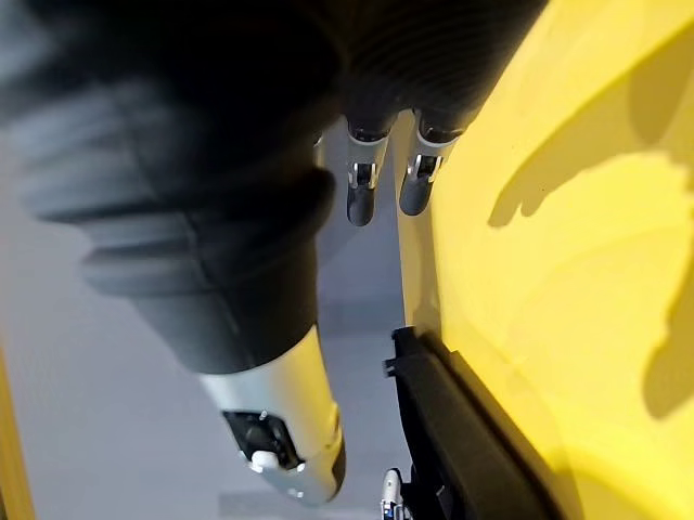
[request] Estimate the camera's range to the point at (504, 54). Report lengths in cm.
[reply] about 7 centimeters
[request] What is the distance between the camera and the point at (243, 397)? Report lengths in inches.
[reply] about 4 inches
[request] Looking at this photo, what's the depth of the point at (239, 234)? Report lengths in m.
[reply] about 0.06 meters
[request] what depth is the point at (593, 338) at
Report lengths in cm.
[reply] about 17 centimeters
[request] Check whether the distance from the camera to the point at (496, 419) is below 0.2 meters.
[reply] no
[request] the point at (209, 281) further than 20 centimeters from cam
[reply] no
